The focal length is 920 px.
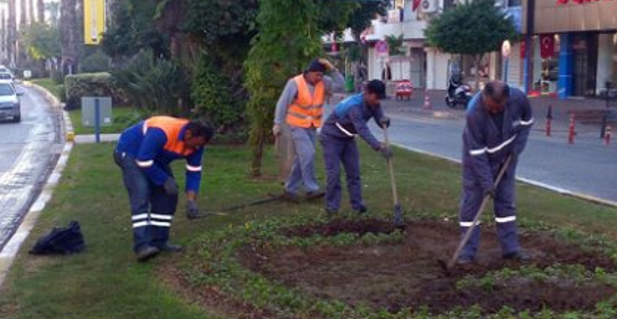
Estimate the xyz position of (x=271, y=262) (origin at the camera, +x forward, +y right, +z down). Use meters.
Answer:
(7.81, -0.32, 0.88)

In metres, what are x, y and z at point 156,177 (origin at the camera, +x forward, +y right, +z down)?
(7.89, -1.30, 0.15)

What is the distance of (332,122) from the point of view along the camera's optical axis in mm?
9701

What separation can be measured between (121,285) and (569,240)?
3953mm

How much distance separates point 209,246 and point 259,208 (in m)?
2.41

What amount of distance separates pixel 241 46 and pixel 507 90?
1271 centimetres

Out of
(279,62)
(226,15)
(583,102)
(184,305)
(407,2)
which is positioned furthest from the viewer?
(407,2)

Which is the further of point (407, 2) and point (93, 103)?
point (407, 2)

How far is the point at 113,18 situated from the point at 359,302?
31789mm

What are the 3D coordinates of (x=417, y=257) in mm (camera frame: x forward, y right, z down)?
(7869, 943, 848)

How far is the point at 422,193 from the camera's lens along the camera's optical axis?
11629 millimetres

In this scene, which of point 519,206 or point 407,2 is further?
point 407,2

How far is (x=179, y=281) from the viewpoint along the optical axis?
7190mm

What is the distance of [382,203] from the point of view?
10733 millimetres

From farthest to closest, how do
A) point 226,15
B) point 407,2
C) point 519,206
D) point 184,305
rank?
point 407,2, point 226,15, point 519,206, point 184,305

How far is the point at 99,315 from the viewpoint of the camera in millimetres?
6337

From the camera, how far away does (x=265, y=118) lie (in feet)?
42.8

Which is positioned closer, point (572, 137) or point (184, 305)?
point (184, 305)

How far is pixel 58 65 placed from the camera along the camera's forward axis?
7543cm

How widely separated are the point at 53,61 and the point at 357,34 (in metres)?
40.1

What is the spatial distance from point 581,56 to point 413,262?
1354 inches

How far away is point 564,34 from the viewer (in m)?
39.6

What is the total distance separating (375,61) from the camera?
211 feet
